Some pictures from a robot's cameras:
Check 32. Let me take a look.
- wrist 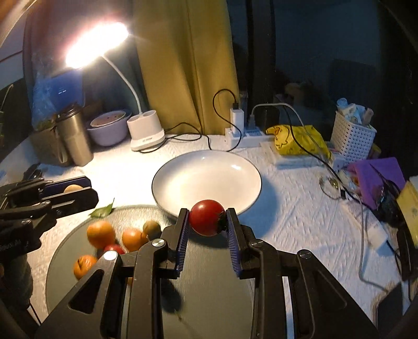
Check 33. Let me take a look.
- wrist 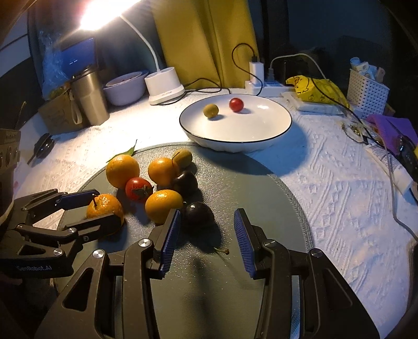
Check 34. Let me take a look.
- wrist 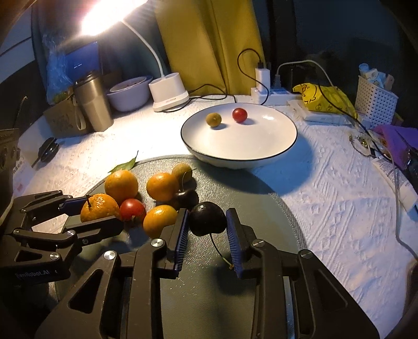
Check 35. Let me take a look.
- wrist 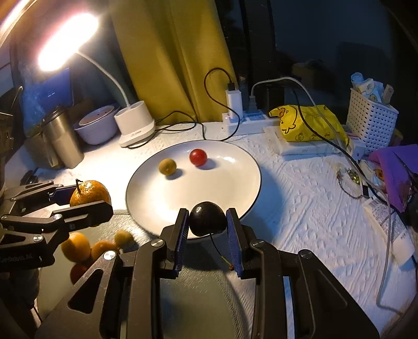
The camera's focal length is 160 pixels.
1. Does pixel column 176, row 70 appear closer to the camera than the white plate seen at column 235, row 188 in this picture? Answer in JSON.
{"estimate": false}
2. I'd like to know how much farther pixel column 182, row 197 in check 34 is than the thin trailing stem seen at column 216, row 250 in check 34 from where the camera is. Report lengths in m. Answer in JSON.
{"estimate_m": 0.021}
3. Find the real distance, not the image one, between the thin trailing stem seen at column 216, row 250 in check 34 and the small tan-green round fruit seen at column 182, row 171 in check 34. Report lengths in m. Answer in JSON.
{"estimate_m": 0.096}
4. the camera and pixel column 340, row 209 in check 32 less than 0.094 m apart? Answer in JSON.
{"estimate": false}
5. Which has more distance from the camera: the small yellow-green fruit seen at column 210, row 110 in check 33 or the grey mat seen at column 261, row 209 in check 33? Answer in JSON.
{"estimate": "small yellow-green fruit"}
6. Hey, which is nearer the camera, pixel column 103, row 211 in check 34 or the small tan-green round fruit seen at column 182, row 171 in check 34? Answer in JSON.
{"estimate": "pixel column 103, row 211 in check 34"}
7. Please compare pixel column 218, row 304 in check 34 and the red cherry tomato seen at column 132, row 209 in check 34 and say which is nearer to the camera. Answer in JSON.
{"estimate": "pixel column 218, row 304 in check 34"}
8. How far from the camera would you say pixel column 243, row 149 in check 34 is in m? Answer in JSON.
{"estimate_m": 0.229}
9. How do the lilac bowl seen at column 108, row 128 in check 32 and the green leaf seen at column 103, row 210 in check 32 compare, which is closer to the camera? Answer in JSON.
{"estimate": "green leaf"}
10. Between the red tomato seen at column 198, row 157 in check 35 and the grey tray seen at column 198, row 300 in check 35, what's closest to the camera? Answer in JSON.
{"estimate": "grey tray"}
